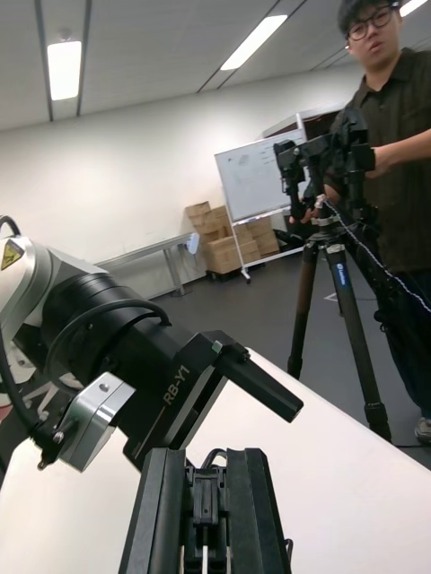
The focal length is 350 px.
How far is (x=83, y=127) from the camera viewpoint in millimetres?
5019

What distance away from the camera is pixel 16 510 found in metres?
0.731

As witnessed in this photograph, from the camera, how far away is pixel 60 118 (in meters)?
4.914

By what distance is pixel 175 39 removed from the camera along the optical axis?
3.774 metres

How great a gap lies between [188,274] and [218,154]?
6.147ft

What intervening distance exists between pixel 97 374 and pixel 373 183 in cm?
128.8

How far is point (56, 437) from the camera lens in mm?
169

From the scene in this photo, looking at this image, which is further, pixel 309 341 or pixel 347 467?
pixel 309 341

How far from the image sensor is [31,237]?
16.044 feet

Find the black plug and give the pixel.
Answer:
(206, 508)

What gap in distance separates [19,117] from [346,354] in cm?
478.5

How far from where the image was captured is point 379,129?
1.227 metres

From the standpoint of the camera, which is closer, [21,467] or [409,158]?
[21,467]

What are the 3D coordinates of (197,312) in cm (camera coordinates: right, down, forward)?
(-16.5, 30.1, 434.7)

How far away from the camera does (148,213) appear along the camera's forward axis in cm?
535.2

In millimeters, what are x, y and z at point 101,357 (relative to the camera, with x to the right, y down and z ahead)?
(-79, 51, 257)

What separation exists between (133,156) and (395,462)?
5.384 meters

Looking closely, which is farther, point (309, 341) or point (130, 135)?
point (130, 135)
